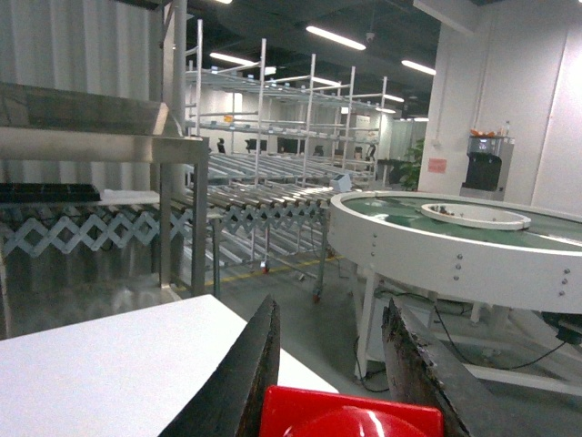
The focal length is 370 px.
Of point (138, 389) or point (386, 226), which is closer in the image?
point (138, 389)

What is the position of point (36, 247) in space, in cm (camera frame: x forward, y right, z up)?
(149.1, -107.7, -8.4)

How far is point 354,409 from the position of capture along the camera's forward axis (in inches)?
2.60

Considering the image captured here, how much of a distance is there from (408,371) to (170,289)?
1.637 m

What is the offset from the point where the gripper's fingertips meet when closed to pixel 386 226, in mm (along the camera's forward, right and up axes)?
(1513, 384, 25)

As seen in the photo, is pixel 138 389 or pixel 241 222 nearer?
pixel 138 389

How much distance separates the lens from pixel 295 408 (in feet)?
0.232

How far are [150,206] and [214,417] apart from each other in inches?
77.33

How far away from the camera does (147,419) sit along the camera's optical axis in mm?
519

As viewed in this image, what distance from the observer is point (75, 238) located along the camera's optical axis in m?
1.577

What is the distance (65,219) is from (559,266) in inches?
78.78

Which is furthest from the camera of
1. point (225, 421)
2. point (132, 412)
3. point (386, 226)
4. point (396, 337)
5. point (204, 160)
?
point (386, 226)

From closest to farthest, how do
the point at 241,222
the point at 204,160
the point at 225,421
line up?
the point at 225,421 → the point at 204,160 → the point at 241,222

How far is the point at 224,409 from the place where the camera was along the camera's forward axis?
0.062 metres

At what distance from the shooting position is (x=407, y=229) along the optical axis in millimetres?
1550

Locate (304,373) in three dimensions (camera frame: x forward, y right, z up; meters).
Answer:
(0.629, 0.010, -0.254)

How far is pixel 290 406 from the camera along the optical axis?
0.071 m

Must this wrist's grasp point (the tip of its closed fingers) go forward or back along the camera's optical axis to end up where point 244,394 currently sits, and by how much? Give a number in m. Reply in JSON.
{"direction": "back", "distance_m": 0.037}

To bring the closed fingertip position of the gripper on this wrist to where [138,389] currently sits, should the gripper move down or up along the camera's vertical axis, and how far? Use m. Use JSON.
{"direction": "down", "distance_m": 0.237}

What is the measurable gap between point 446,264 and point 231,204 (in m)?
1.194

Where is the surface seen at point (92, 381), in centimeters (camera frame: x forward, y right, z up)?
(59.0, -33.5, -25.3)

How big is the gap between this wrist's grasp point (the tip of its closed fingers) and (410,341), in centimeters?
2.7

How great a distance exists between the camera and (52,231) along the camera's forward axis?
1.522 metres

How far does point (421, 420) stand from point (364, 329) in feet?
5.781

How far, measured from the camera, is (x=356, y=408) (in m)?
0.067

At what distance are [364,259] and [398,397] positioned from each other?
165.2cm

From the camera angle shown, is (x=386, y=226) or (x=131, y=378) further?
(x=386, y=226)
